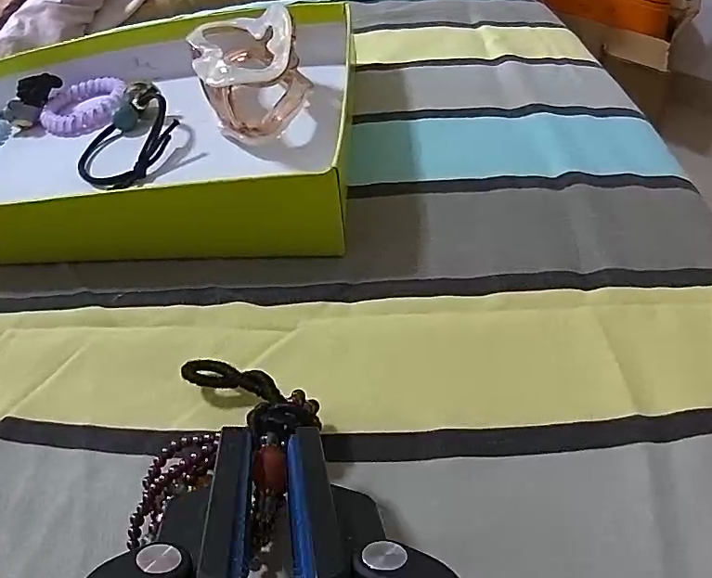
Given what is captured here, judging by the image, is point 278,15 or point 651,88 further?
point 651,88

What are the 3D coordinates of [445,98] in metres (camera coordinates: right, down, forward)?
(0.042, -0.086, 0.249)

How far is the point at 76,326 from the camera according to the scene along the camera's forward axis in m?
0.170

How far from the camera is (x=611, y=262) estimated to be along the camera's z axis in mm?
174

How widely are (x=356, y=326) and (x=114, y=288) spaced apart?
0.083 meters

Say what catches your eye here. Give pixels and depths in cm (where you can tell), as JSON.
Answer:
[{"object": "black cord", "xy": [222, 377]}, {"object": "lime-green tray", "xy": [81, 236], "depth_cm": 17.7}, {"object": "dark beaded bracelet", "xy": [174, 477]}]

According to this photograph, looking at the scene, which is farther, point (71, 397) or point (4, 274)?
point (4, 274)

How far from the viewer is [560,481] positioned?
0.128 metres

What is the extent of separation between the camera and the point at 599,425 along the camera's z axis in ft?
0.447

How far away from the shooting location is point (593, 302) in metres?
0.163

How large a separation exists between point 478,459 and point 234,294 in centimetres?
8.9

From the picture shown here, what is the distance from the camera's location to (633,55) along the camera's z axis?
3.084 ft

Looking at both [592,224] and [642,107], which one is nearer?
[592,224]

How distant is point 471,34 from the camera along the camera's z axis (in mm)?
298

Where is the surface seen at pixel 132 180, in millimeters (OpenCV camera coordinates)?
(-88, -44, 213)

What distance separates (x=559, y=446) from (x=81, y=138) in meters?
0.243

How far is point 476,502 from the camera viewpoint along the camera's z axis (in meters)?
0.126
